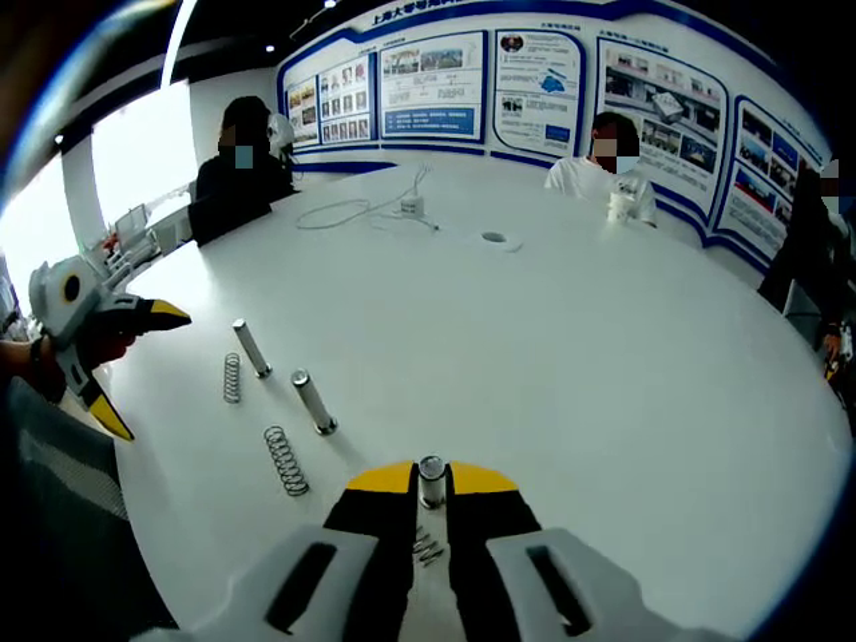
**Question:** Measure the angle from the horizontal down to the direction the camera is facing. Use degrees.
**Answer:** 40°.

